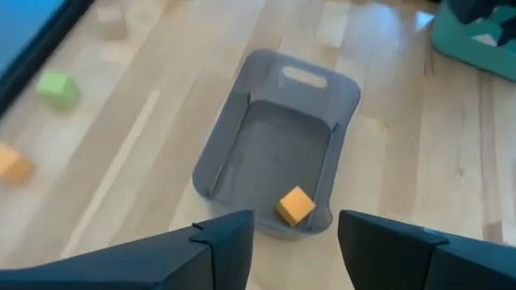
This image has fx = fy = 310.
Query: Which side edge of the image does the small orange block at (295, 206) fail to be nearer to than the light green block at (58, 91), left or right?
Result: left
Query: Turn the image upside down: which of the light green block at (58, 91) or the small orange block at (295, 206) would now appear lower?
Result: the light green block
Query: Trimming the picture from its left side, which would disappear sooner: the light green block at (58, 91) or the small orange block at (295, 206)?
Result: the light green block
